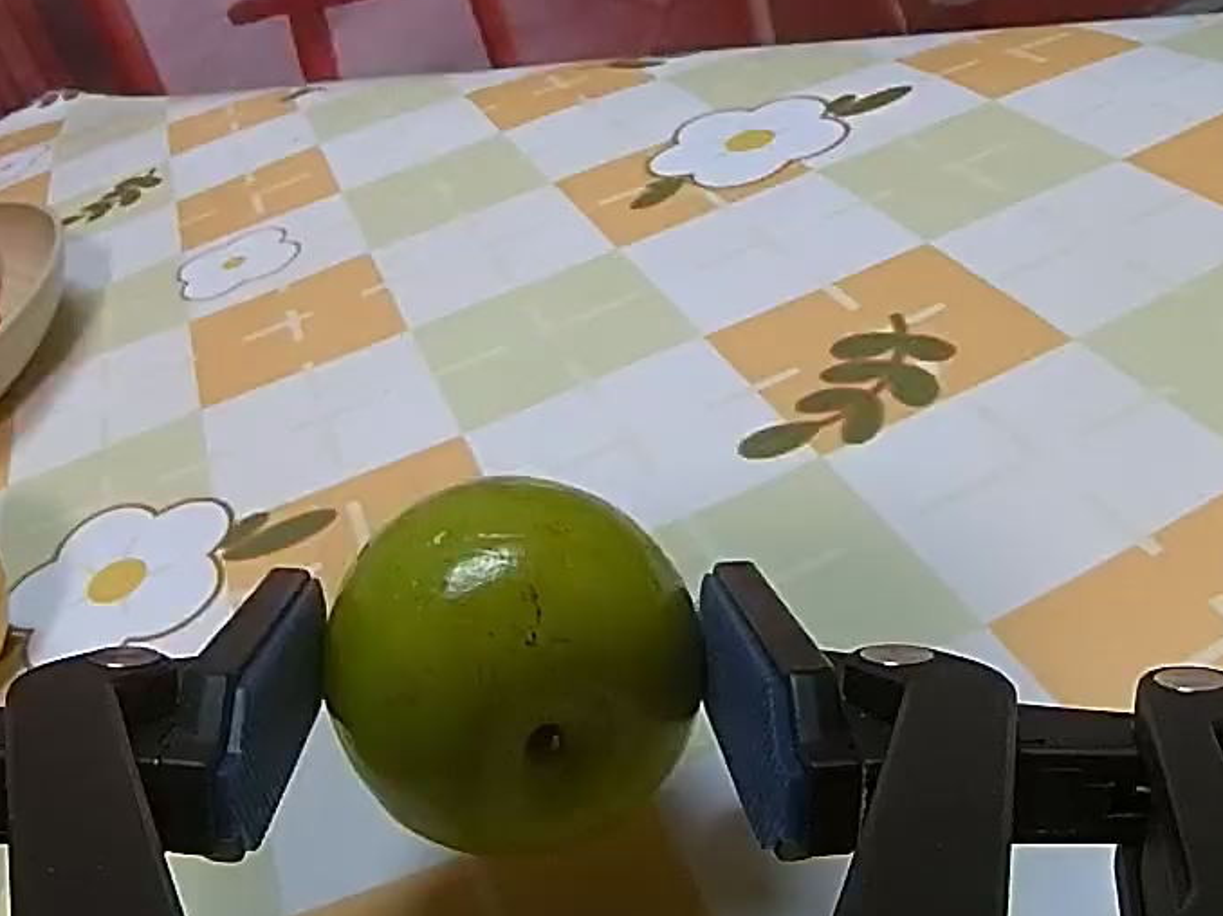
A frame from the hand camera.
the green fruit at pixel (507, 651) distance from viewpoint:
13.0 centimetres.
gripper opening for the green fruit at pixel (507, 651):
4.0 centimetres.
